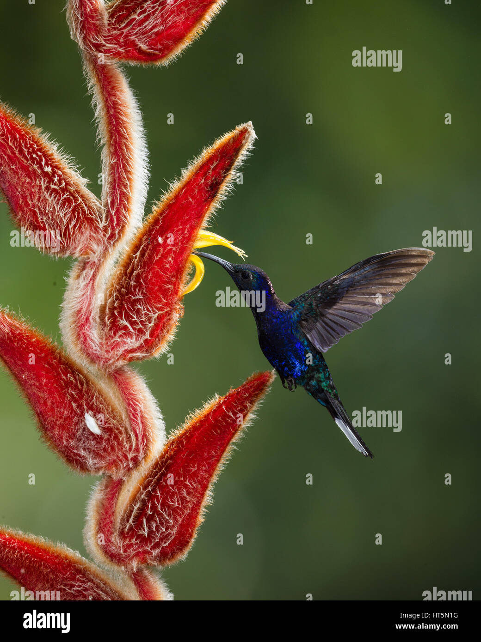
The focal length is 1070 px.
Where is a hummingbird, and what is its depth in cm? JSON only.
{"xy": [321, 320], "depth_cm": 59.2}
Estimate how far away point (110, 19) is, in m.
0.422
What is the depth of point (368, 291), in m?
0.569
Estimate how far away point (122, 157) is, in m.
0.420
